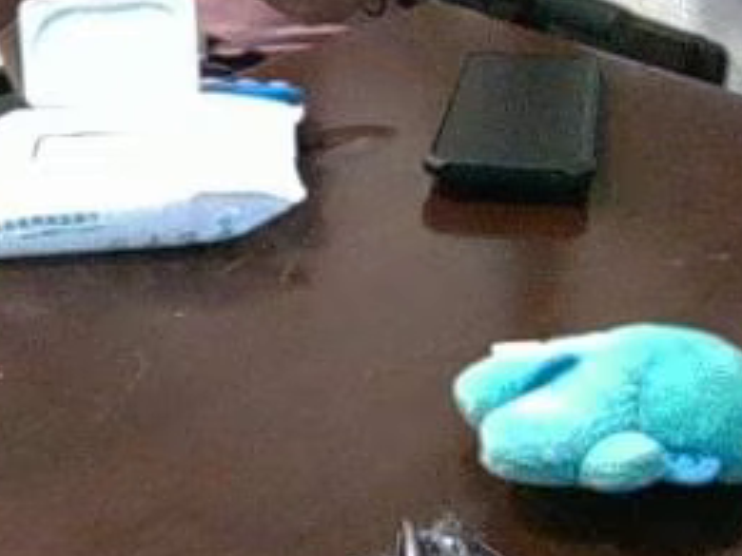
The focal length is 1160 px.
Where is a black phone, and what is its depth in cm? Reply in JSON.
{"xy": [520, 124], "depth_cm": 55.1}
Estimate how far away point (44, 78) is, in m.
0.540
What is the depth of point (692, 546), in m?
0.343
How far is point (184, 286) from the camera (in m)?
0.479
